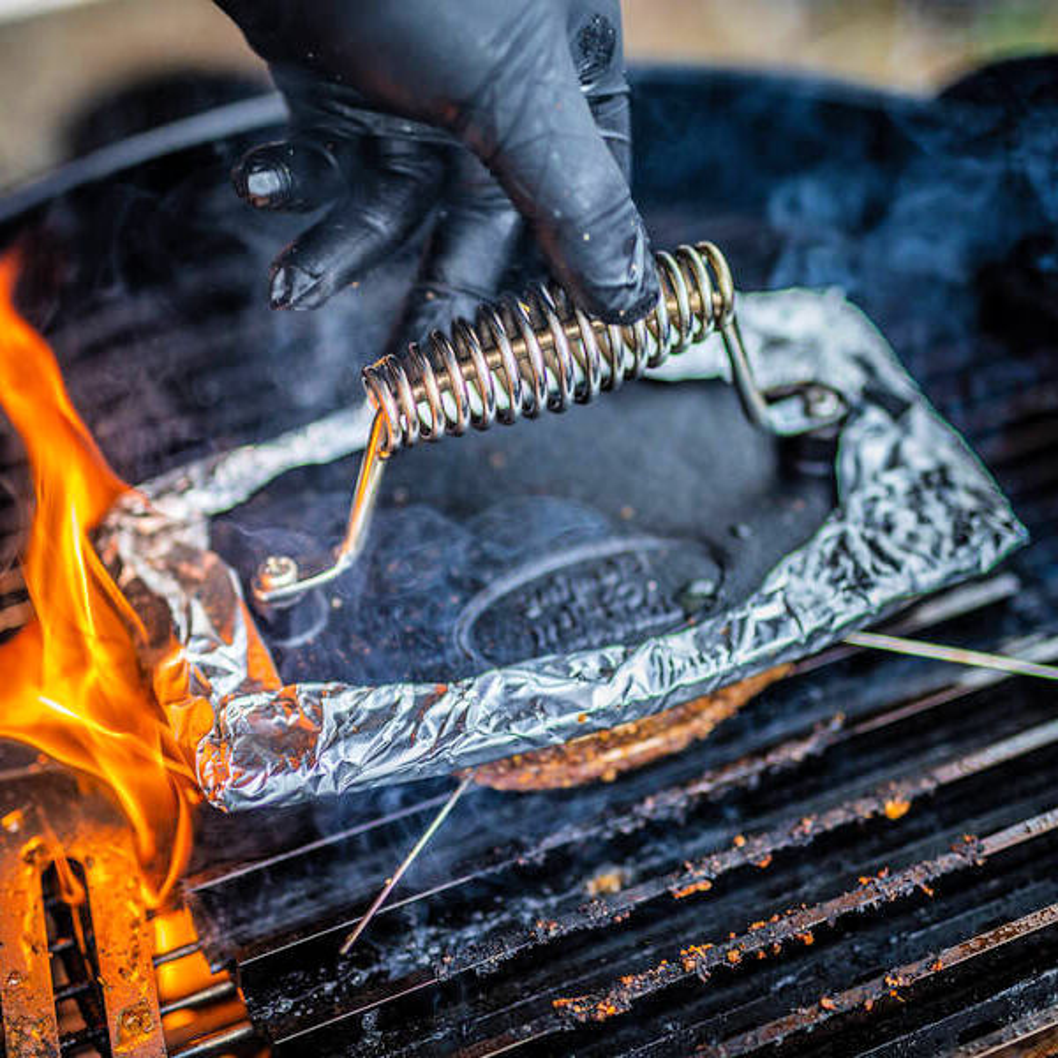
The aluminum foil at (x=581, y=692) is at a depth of 38.0 cm.
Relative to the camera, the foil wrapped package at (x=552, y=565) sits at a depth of 42.1 cm.
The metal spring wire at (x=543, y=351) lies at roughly 37.9 cm from the camera.
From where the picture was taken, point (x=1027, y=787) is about 39.0 cm away.
